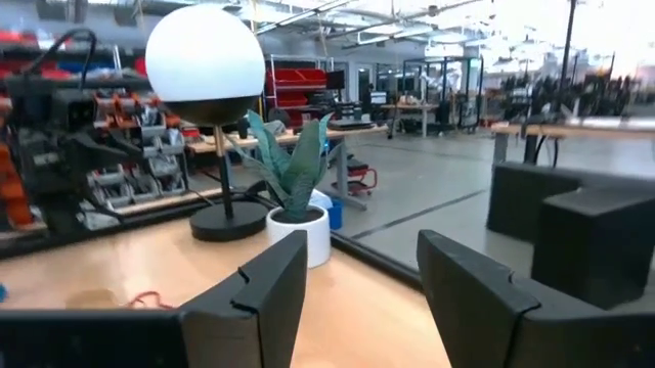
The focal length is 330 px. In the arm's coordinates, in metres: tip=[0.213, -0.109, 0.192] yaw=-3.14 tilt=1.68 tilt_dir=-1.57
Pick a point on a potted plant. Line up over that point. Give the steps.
Potted plant: at (292, 173)
Going straight down, the gripper lands: below the picture
Offset right in the picture: about -0.064 m
Offset up in the picture: about 0.353 m
Picture right, in the arm's axes = (cos(yaw), sin(yaw)) = (cos(-3.14), sin(-3.14)) = (-1.000, -0.002)
Picture up, in the arm's axes = (-sin(yaw), cos(yaw)) = (0.002, -1.000)
Move = offset right * picture right + offset up * picture up = -0.064 * (-1.000, -0.002) + 0.353 * (0.002, -1.000) = (0.065, -0.353) m
Target = tip + move = (0.213, -0.109) + (0.065, -0.353) = (0.278, -0.462) m
Length of the move = sqrt(0.065^2 + (-0.353)^2) = 0.359 m
Lined up before the move (within 0.02 m)? 0.359 >= 0.02, so no
